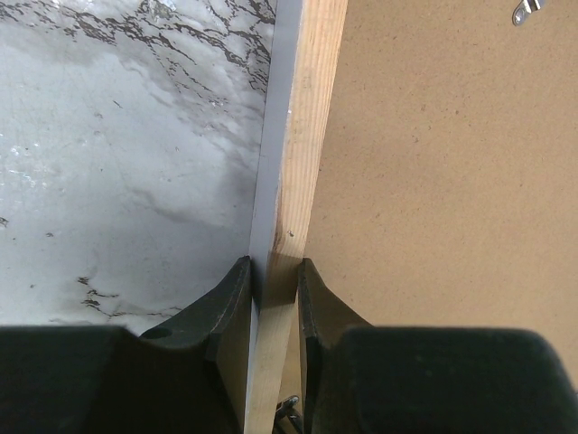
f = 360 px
### Fingertips: closer than 80 mm to the small metal clip located at x=520, y=17?
nope

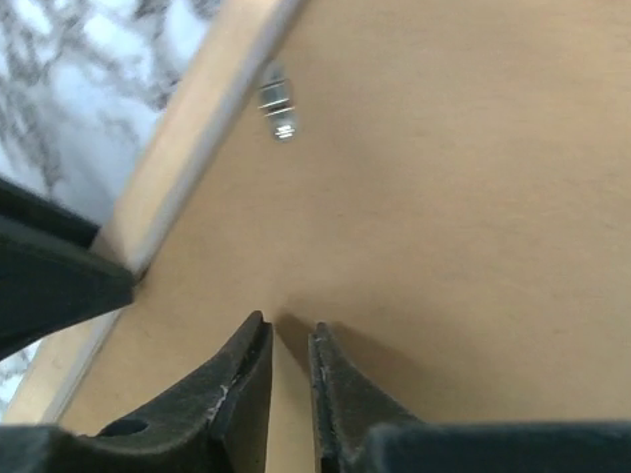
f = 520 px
### Fingertips: closer than 30 mm to the small metal clip located at x=274, y=92?
nope

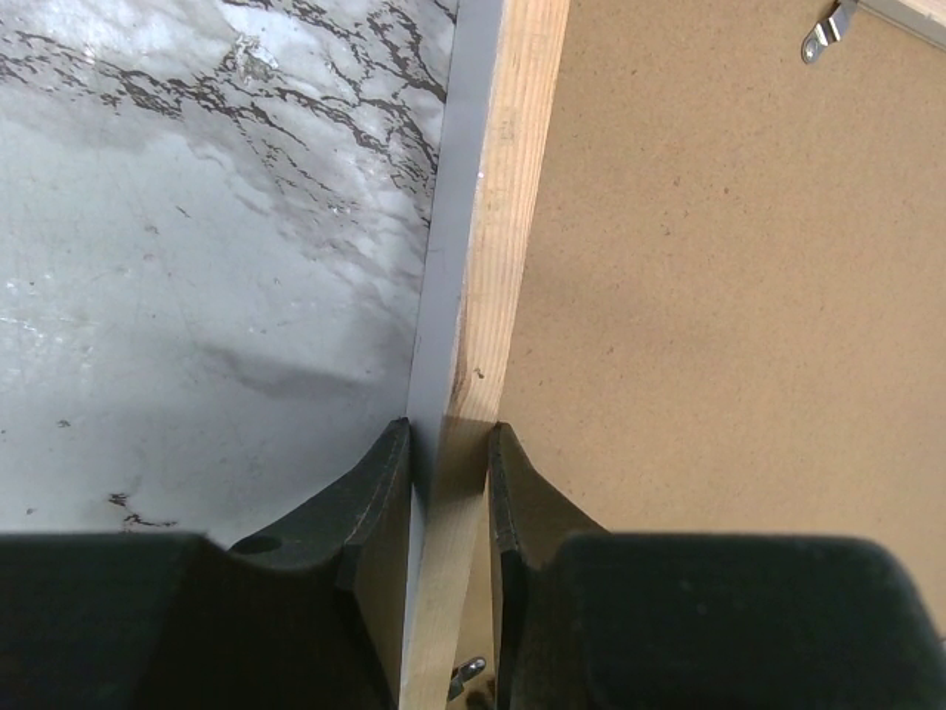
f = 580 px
### Fingertips: closer than 70 mm to the small metal clip located at x=829, y=30?
nope

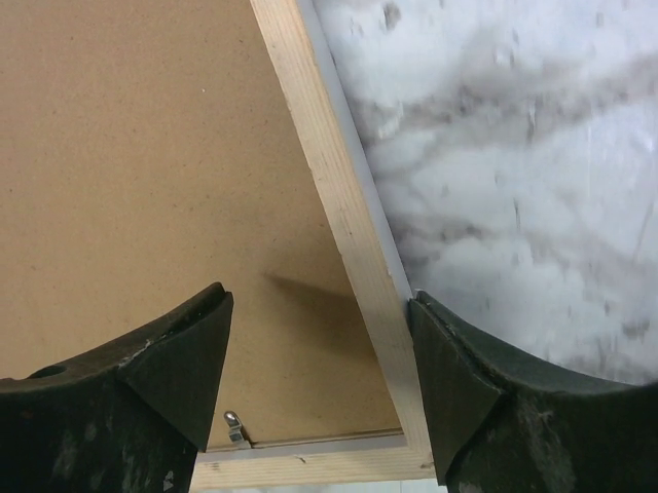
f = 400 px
### Fingertips: closer than 200 mm to the small metal clip located at x=239, y=437?
yep

